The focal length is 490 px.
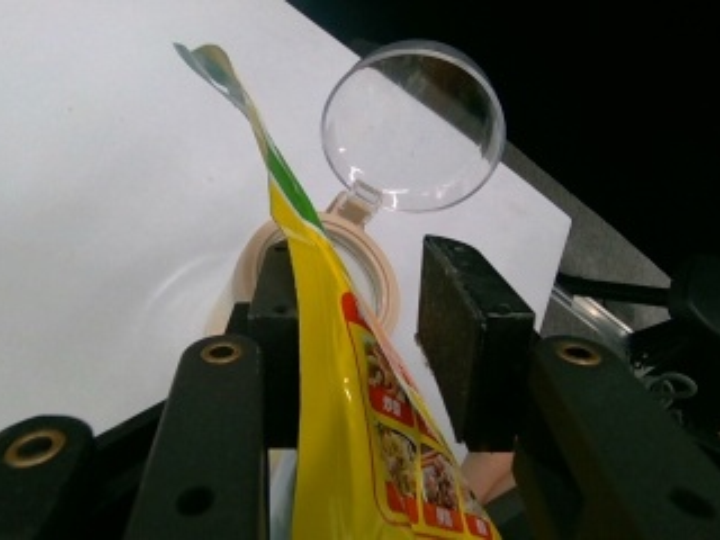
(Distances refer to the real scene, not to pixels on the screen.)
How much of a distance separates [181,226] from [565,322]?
1370 mm

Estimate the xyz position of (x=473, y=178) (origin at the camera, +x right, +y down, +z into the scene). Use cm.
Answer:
(5.0, -4.1, 22.3)

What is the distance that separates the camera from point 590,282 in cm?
145.4

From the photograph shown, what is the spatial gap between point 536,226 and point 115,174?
35.8cm

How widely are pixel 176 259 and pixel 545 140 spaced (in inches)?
46.17

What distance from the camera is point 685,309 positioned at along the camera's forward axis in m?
0.370

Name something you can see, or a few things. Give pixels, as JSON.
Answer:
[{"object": "bag", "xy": [338, 372]}]

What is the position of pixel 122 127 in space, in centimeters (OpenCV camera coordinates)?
(-16.3, -9.8, 32.1)

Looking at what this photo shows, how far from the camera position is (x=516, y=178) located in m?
0.479

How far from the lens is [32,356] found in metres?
0.242

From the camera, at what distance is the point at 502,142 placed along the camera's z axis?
0.683ft

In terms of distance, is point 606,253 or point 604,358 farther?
point 606,253

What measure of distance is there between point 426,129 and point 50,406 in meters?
0.230

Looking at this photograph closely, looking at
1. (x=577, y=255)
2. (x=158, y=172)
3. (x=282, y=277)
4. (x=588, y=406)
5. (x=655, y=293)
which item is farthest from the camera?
(x=577, y=255)

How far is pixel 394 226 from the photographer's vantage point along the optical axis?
1.278ft

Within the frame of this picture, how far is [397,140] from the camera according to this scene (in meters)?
0.229

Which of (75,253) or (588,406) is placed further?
(75,253)

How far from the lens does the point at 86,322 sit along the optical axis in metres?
0.261
